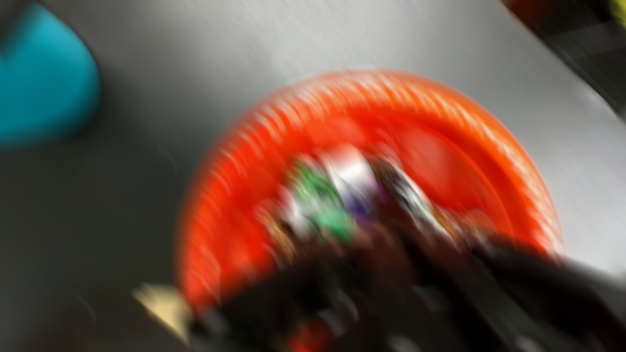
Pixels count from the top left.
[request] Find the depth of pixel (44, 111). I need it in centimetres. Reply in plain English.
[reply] Maybe 17 centimeters.
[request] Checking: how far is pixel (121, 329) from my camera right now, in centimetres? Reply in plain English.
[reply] Somewhere near 21 centimeters.
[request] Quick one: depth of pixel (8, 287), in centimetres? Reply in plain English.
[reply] 21 centimeters or so.
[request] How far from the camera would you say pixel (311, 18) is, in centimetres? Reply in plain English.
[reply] 20 centimeters.
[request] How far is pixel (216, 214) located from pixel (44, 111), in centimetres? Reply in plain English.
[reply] About 10 centimeters.
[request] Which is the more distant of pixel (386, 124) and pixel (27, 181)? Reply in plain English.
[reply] Probably pixel (27, 181).
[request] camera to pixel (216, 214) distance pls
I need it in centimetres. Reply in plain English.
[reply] Roughly 16 centimeters.
